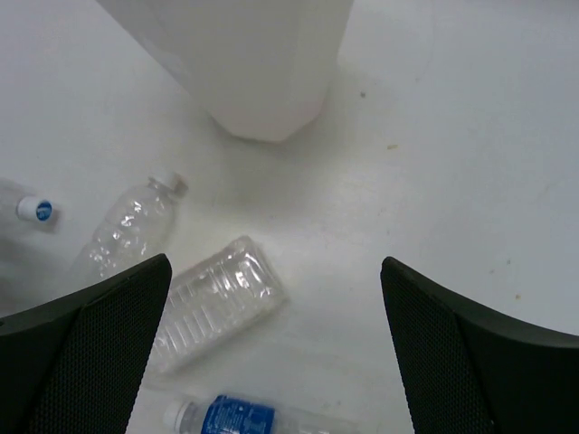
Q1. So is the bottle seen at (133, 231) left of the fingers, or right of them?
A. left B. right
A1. A

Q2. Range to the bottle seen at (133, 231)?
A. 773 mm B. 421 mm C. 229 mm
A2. B

